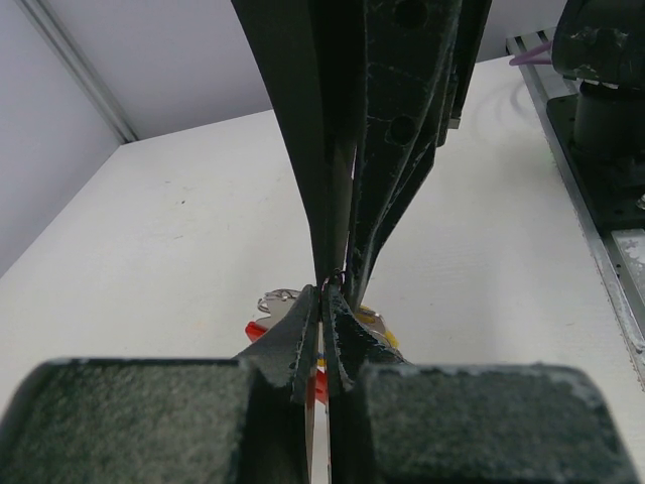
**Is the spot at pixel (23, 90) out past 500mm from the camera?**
Yes.

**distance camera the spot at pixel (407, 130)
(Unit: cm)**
11.8cm.

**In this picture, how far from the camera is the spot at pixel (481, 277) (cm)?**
30.9cm.

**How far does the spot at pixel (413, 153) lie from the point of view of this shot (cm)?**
15.4cm.

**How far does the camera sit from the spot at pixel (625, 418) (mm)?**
217mm.

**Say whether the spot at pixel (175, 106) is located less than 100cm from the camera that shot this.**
Yes.

